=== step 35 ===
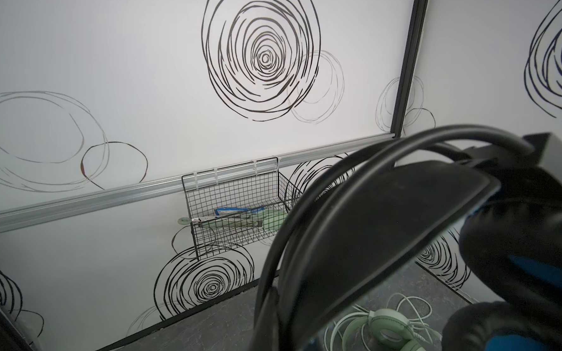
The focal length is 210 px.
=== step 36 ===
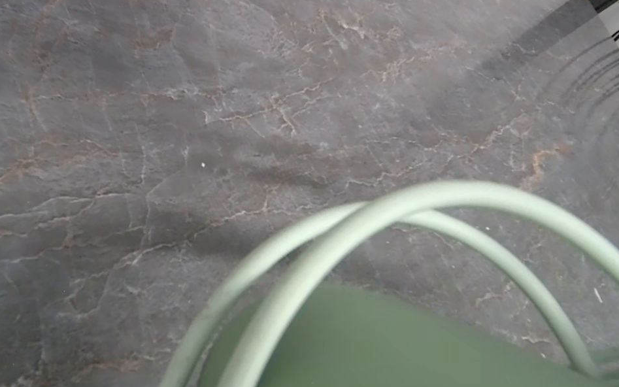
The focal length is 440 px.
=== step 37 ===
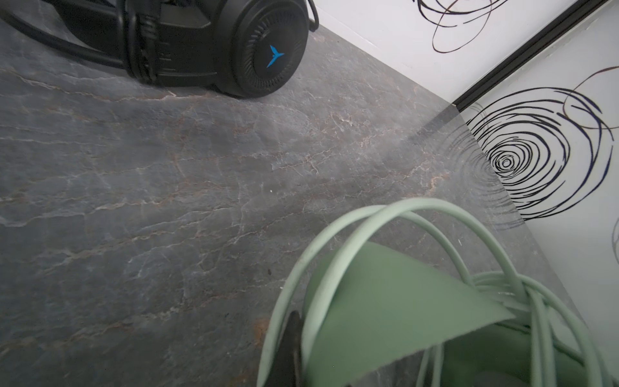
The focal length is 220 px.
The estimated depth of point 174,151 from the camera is 15.4 cm.
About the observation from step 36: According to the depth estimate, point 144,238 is 14.8 cm from the camera.
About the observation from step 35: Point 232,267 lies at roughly 73.9 cm from the camera.
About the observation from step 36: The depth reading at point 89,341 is 12.4 cm.
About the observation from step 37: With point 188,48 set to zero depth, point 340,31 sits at 30.9 cm.
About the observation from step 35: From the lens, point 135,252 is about 58.3 cm away.
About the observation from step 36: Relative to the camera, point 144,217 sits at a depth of 15.1 cm.
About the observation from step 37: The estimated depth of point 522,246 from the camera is 41.7 cm.
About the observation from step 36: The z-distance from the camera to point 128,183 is 15.2 cm.
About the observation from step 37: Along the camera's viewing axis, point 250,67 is 16.7 cm out.
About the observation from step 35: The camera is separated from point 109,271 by 57.1 cm.
